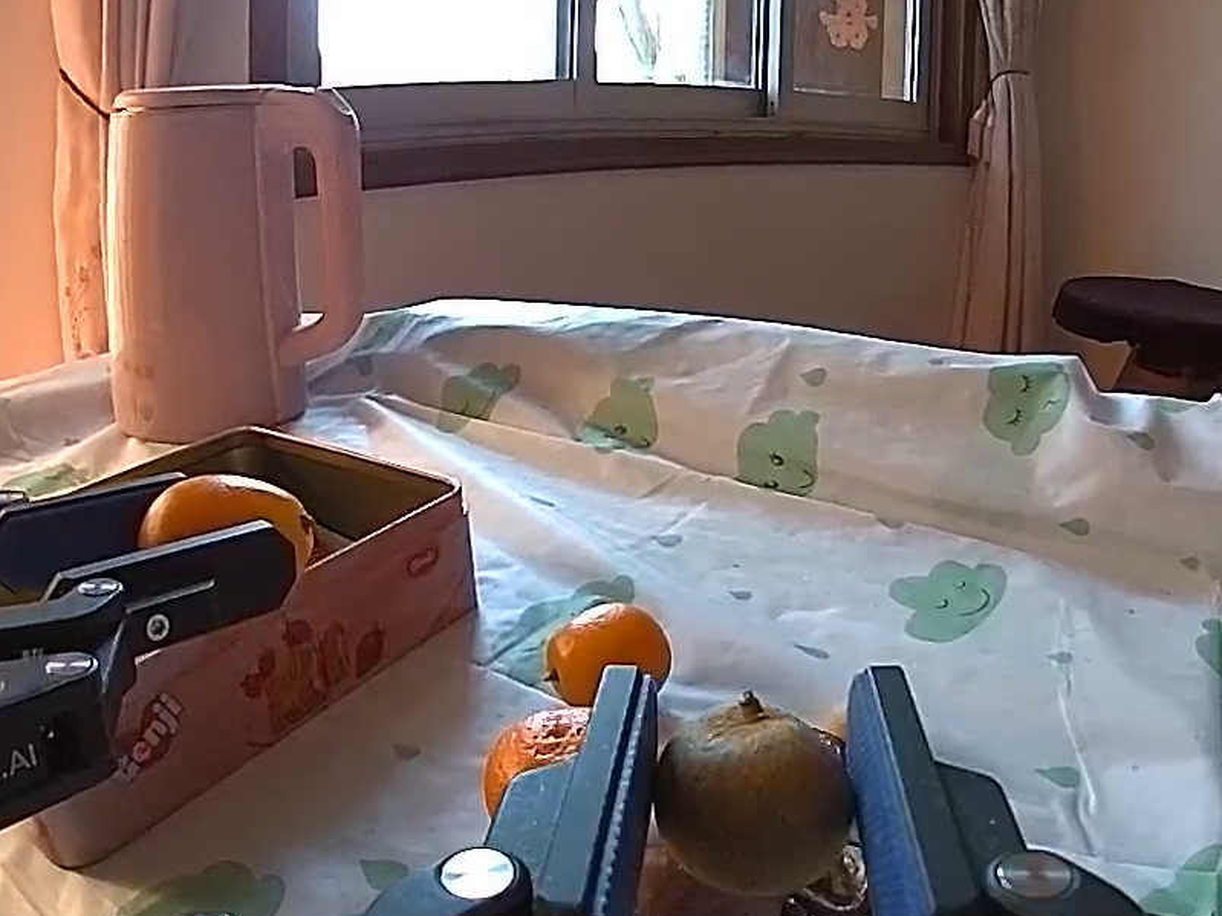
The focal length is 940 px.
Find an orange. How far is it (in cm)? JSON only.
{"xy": [609, 635], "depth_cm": 28.3}
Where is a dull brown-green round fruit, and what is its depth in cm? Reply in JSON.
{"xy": [753, 794], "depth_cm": 10.7}
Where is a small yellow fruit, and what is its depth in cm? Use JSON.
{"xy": [201, 503], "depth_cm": 17.2}
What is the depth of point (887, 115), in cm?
221.5
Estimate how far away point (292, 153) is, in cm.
51.2
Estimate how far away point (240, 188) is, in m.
0.481
